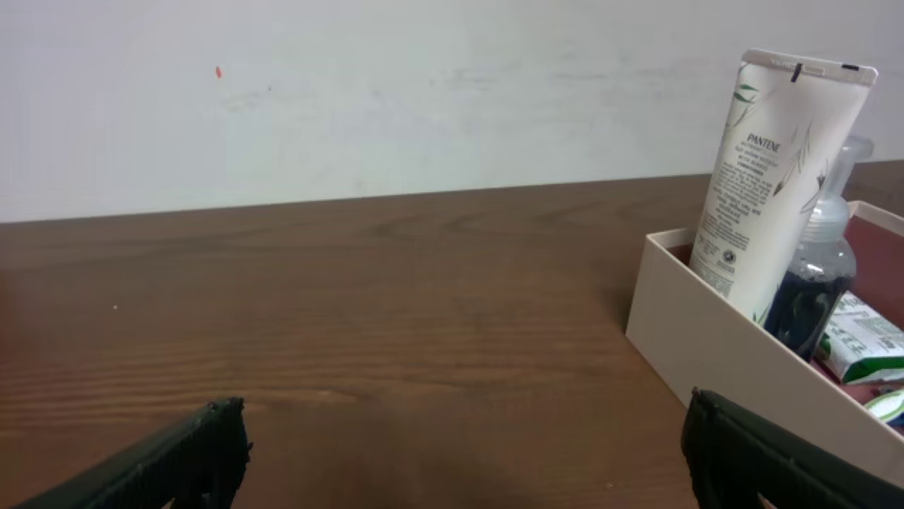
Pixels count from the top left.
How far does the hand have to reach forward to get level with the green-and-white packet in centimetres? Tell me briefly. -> 17.7 cm forward.
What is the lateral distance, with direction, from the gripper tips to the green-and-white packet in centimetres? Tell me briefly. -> 27.2 cm right, roughly.
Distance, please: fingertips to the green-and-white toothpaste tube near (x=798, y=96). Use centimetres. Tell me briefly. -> Distance is 23.9 cm.
